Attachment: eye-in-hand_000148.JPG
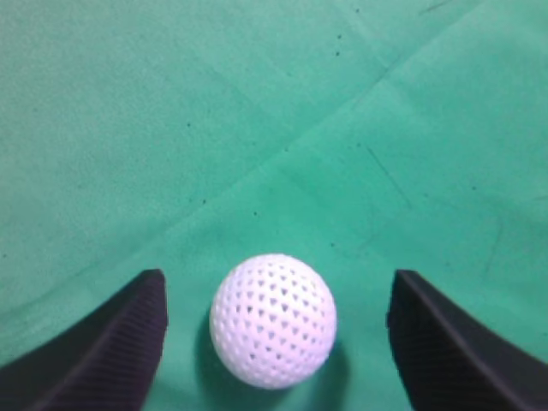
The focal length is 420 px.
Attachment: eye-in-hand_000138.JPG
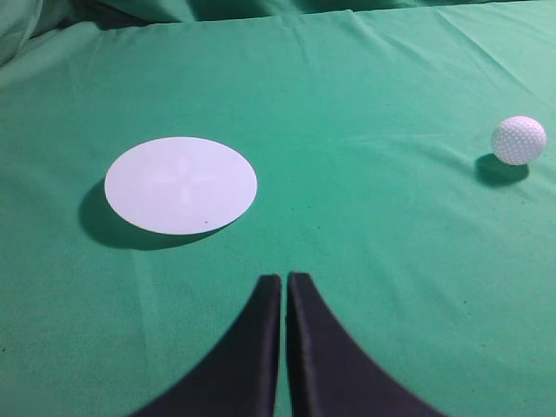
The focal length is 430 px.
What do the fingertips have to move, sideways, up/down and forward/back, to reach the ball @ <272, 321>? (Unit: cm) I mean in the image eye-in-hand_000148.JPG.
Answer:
Move 0.3 centimetres left, 0.4 centimetres down and 0.3 centimetres back.
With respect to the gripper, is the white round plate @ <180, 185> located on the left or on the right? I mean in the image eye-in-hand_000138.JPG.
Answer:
For the white round plate @ <180, 185>, it's left.
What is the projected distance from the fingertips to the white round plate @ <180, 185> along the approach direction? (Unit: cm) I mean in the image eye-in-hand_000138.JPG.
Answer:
The white round plate @ <180, 185> is 22.2 centimetres ahead.
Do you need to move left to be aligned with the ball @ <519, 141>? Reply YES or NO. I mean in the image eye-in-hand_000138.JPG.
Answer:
NO
